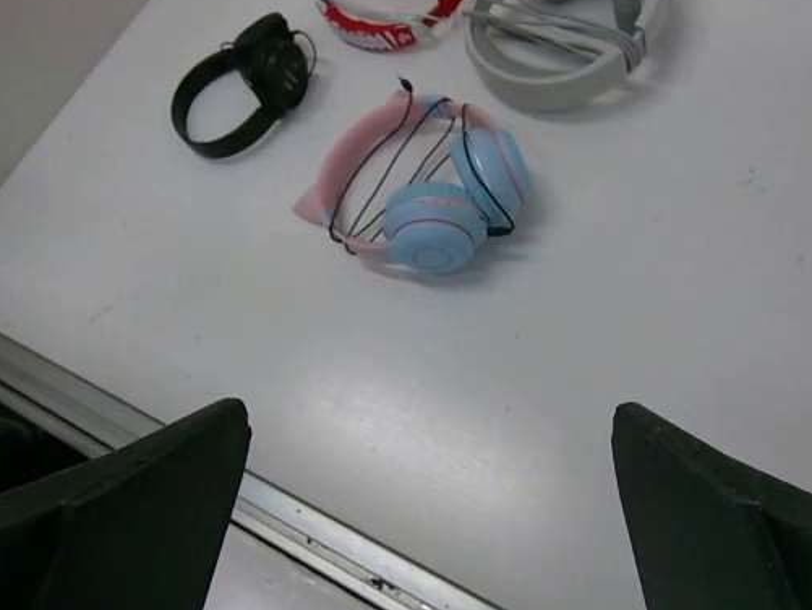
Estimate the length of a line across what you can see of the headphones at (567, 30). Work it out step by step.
True span: about 18.6 cm
Edge pixels: (467, 30), (660, 30)
Span in pixels = 660 - 467 = 193 px
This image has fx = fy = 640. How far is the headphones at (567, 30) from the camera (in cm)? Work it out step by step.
Distance from the camera = focal length * true span / span in pixels = 640 * 18.6 / 193 = 61.7 cm
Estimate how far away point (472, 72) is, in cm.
66.5
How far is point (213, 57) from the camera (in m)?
0.736
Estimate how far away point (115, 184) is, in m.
0.721
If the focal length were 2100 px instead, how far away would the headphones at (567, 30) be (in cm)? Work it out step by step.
Distance from the camera = focal length * true span / span in pixels = 2100 * 18.6 / 193 = 202.4 cm
